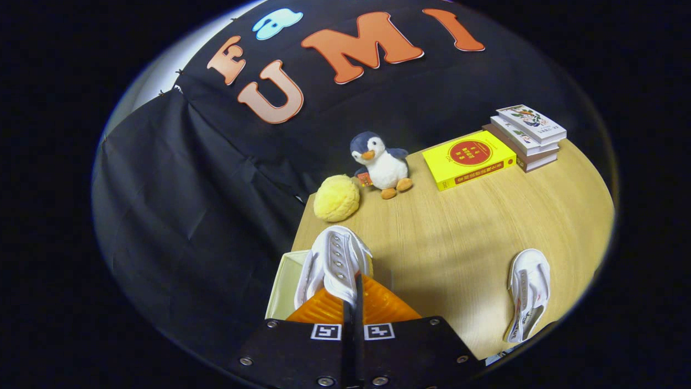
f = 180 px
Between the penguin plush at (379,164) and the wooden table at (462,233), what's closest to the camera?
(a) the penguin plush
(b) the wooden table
(b) the wooden table
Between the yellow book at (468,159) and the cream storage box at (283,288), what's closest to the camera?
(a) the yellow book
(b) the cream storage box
(b) the cream storage box
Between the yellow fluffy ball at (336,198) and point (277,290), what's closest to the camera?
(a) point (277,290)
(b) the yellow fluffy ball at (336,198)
(a) point (277,290)
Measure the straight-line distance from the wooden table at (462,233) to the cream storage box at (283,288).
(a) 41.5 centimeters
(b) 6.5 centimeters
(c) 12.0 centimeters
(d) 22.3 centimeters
(a) 41.5 centimeters
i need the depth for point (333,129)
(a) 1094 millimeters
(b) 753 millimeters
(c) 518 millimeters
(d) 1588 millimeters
(b) 753 millimeters
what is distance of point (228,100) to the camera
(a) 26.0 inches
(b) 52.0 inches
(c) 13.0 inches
(a) 26.0 inches
